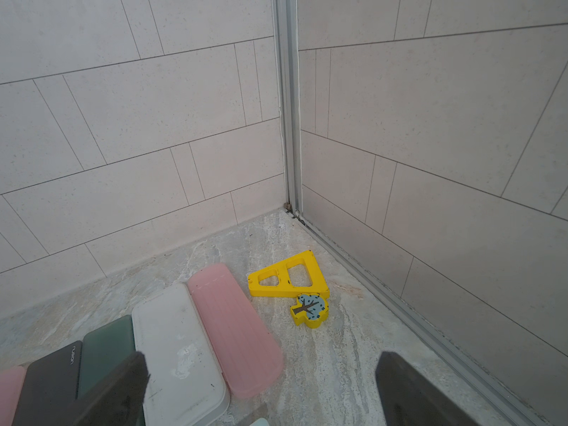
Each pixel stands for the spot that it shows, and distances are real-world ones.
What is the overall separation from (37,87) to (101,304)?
338mm

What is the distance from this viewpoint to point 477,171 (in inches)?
10.57

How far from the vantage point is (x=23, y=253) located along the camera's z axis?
0.375 metres

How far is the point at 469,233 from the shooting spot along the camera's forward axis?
0.295m

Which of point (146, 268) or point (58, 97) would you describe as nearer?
point (58, 97)

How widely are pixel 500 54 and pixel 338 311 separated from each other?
0.315 metres

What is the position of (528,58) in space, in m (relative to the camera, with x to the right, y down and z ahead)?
(0.193, -0.115, 0.217)

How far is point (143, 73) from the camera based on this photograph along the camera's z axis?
0.380 metres

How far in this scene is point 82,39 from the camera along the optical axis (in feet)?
1.079

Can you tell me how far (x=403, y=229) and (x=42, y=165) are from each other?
58.0cm

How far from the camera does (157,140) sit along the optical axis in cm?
42.8

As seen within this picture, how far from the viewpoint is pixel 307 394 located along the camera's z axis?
0.278 m

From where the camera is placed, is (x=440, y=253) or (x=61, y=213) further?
(x=61, y=213)

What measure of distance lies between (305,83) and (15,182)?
514mm

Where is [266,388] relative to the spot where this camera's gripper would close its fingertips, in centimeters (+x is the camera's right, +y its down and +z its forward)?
(-1.4, 14.8, 19.4)

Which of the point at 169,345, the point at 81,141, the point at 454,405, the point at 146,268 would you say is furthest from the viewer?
the point at 146,268

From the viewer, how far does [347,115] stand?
0.395 m

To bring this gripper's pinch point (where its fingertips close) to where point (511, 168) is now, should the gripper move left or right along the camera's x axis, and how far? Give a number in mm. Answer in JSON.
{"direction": "right", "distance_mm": 217}

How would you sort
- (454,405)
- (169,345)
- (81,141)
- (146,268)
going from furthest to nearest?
(146,268), (81,141), (169,345), (454,405)

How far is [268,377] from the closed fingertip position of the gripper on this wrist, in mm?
232

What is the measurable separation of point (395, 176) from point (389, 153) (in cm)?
3.1

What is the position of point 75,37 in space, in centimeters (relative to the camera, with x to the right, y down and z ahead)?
(-29.8, -23.4, 32.5)

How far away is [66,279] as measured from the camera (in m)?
0.424

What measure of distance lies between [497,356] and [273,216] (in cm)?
41.9

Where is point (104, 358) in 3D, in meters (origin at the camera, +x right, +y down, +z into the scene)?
(-0.244, 0.185, 0.295)

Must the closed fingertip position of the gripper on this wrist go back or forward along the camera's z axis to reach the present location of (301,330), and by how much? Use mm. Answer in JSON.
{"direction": "forward", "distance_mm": 253}
